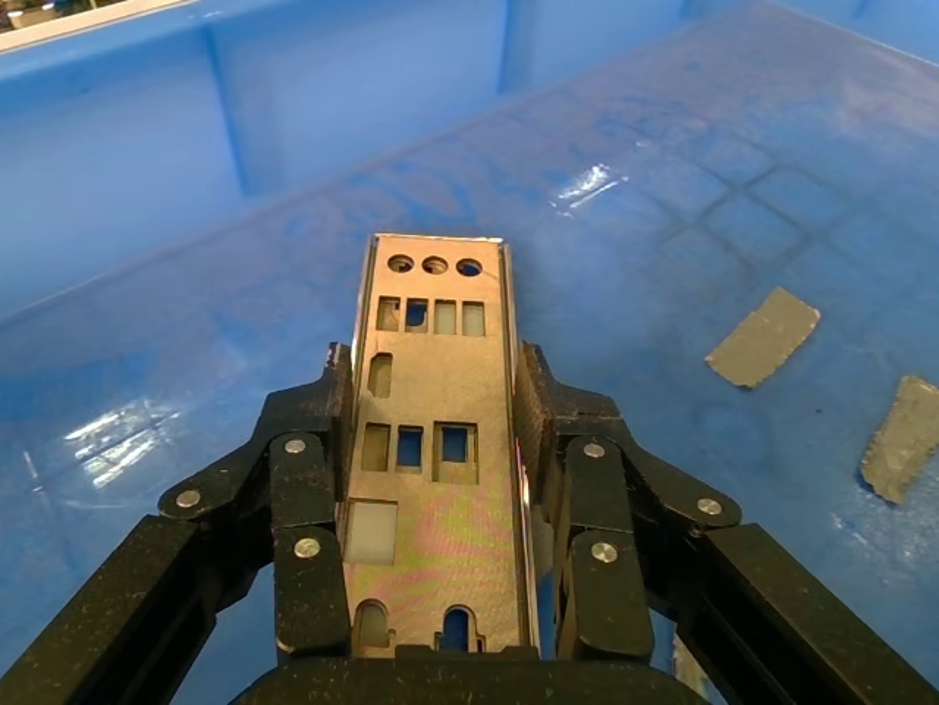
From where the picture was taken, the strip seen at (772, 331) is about 21.9 centimetres away.
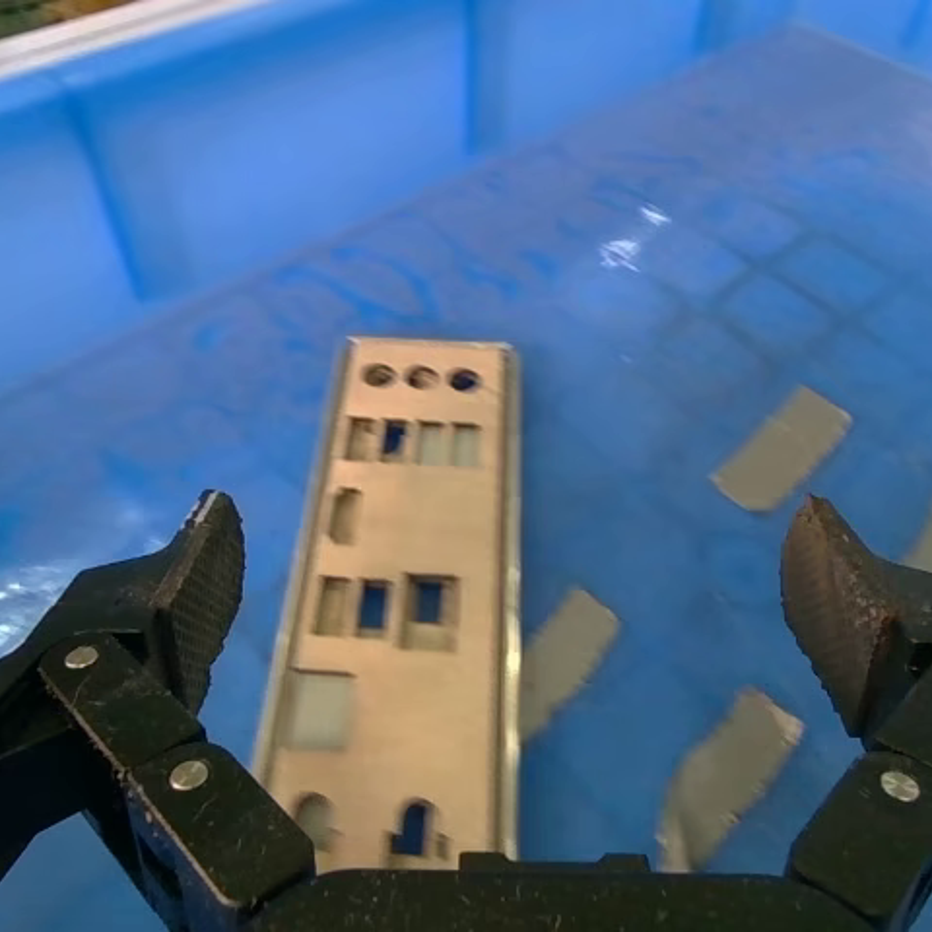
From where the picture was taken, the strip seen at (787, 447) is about 21.4 centimetres away.
